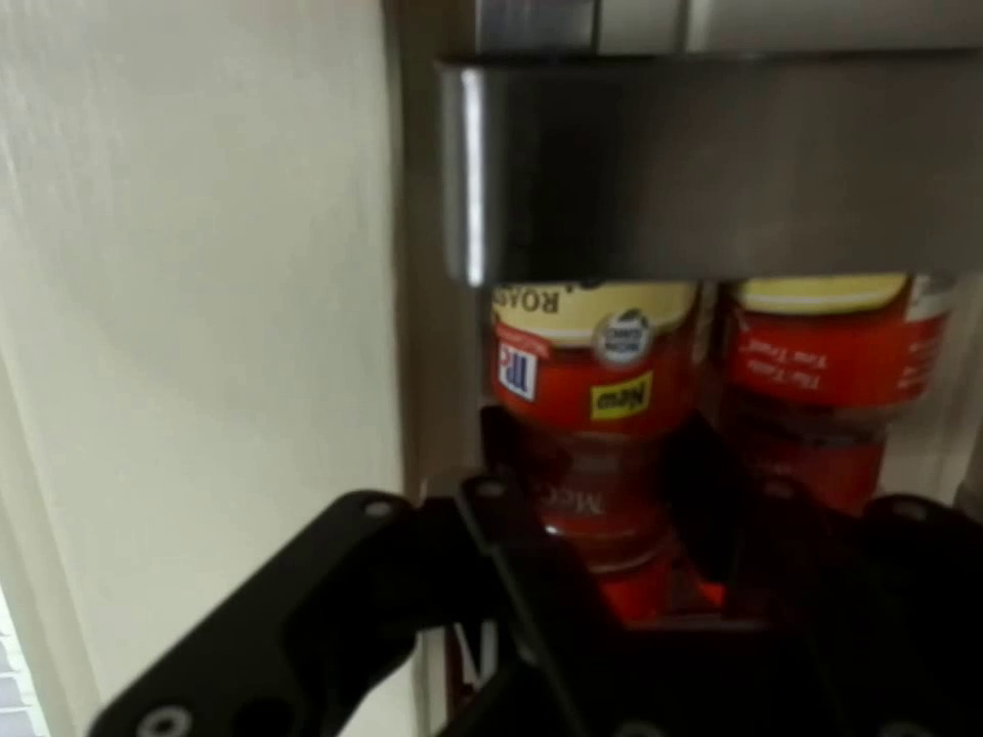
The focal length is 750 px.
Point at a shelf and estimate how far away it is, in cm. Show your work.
Pixel: (769, 170)
Edges: (768, 59), (773, 276)
Size in pixels = sqrt((773 - 768)^2 + (276 - 59)^2) = 217 px
True size: about 2.5 cm
Depth = focal length * true size / size in pixels = 750 * 2.5 / 217 = 8.6 cm
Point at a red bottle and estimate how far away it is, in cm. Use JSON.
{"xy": [597, 374], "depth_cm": 13.9}
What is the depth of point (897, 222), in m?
0.090
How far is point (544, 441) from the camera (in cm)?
14.9
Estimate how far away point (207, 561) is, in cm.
18.5
